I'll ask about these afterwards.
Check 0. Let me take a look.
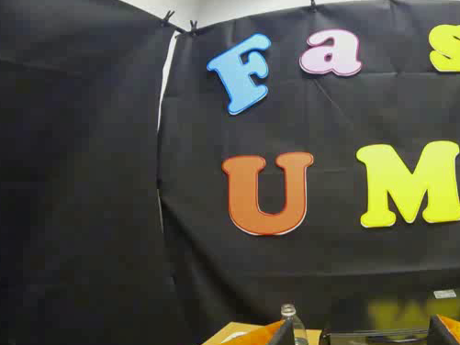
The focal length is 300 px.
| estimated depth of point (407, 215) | 0.76 metres |
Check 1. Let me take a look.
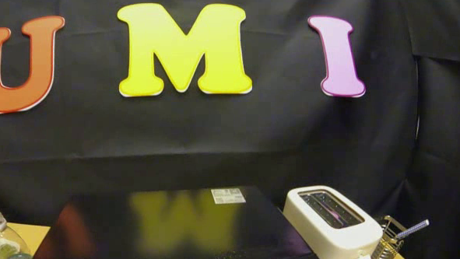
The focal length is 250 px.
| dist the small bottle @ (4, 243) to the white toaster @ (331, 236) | 0.48 metres |
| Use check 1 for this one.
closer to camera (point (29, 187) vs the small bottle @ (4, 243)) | The small bottle @ (4, 243) |
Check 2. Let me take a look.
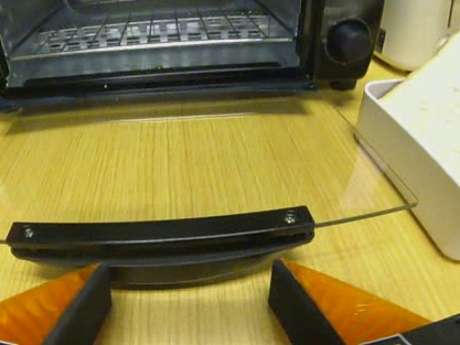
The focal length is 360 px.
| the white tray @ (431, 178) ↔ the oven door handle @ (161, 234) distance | 0.15 metres |
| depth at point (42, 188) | 0.22 metres |
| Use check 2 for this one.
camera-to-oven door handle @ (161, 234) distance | 0.15 metres |
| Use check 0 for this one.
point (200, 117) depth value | 1.12 metres |
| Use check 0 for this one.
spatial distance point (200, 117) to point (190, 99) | 0.10 metres |
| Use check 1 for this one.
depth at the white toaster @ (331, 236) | 0.33 metres |
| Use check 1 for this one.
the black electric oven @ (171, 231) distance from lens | 0.27 metres |
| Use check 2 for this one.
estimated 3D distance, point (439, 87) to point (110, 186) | 0.24 metres |
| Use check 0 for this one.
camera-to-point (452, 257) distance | 0.66 metres |
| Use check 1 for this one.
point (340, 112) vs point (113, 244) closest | Point (113, 244) |
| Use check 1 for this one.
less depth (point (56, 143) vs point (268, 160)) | Point (56, 143) |
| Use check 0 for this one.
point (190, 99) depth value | 1.14 metres |
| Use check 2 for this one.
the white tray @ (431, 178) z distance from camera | 0.18 metres |
